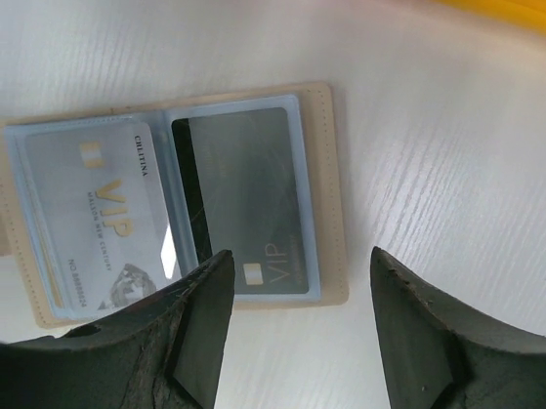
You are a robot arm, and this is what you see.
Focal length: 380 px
- Do you know how wide the black VIP card is?
A. 92mm B. 53mm
- B.
- Now find how far the black VIP card at (x=235, y=156) is from the card holder at (x=270, y=208).
A. 17mm B. 30mm C. 87mm D. 51mm
- B.
- I'm curious how long the black VIP card is.
A. 38mm B. 91mm C. 59mm D. 142mm
- B.
